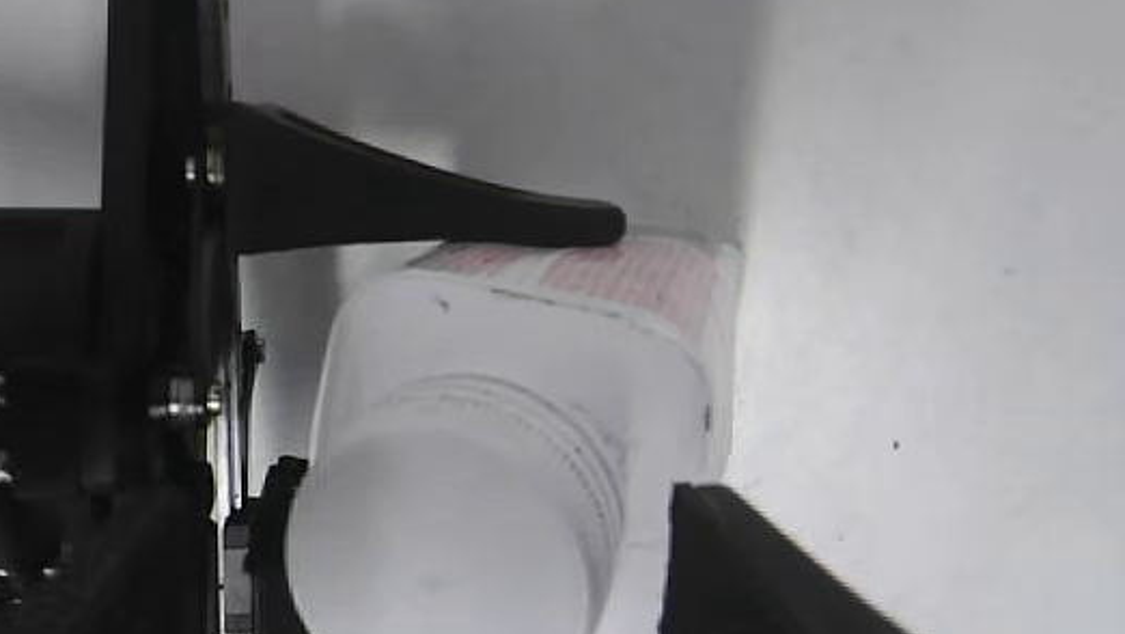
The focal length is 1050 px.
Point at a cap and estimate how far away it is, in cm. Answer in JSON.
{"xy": [447, 570], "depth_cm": 12.3}
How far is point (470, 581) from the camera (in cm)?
12.2
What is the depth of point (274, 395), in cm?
26.7
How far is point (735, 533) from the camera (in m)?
0.105
